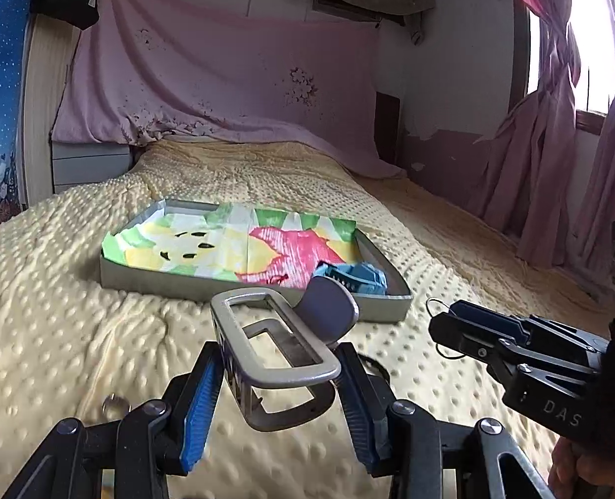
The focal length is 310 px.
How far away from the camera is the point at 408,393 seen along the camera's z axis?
226 millimetres

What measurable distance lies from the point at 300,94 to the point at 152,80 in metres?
0.812

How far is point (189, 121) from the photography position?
1.238m

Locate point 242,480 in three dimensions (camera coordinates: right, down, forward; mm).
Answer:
(-35, 135, 138)

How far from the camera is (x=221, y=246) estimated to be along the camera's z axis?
0.424 metres

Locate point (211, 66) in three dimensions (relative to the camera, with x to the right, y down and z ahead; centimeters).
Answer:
(-49.0, -100.9, 137.8)

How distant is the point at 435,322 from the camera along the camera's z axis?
0.539 ft

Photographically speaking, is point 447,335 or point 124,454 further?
point 447,335

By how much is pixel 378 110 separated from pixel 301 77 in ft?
1.686

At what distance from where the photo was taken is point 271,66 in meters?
1.493

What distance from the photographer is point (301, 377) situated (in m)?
0.092

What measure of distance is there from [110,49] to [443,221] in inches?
69.31

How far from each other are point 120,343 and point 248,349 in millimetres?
178

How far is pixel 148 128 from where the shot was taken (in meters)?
1.149

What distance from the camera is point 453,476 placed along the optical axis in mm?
127

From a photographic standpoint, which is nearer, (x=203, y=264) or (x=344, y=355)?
(x=344, y=355)

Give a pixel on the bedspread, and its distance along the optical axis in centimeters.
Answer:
[36,324], 18.8 centimeters

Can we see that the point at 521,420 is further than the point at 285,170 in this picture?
No
